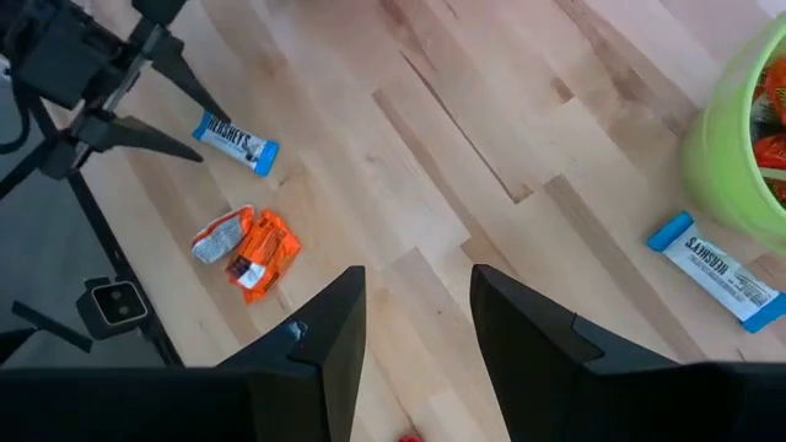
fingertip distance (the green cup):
0.202 metres
